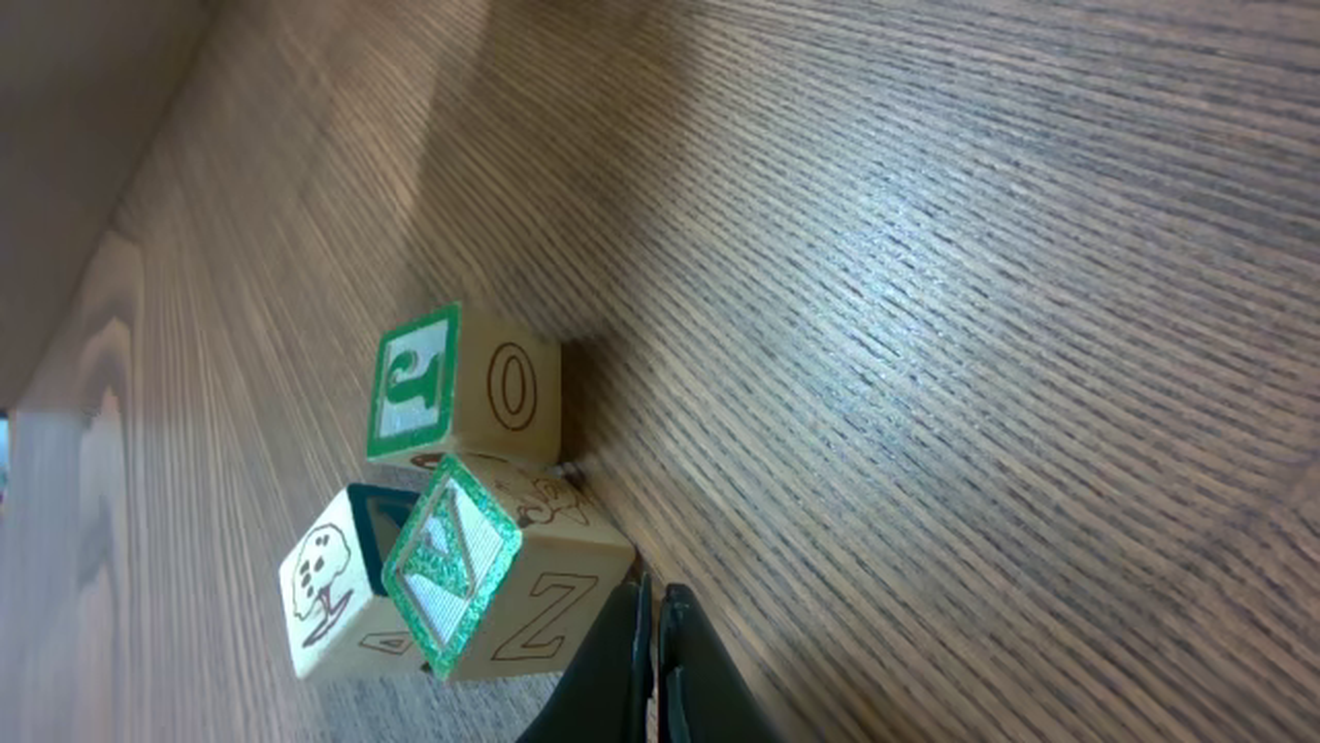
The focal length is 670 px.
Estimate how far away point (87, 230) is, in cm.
52.8
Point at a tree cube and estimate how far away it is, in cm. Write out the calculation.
Pixel: (351, 638)
Opposite edges: (345, 490), (352, 673)
Apparent size = √((352 − 345)² + (673 − 490)²) = 183 px
Physical size ≈ 3.9 cm
Distance from the camera = focal length × physical size / apparent size = 670 × 3.9 / 183 = 14.3 cm
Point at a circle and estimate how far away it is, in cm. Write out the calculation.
Pixel: (510, 374)
Opposite edges: (507, 343), (515, 429)
Apparent size = √((515 − 507)² + (429 − 343)²) = 86 px
Physical size ≈ 1.9 cm
Distance from the camera = focal length × physical size / apparent size = 670 × 1.9 / 86 = 14.8 cm
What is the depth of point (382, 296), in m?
0.218
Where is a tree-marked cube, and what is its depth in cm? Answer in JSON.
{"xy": [510, 558], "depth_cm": 10.8}
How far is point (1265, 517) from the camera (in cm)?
7.7
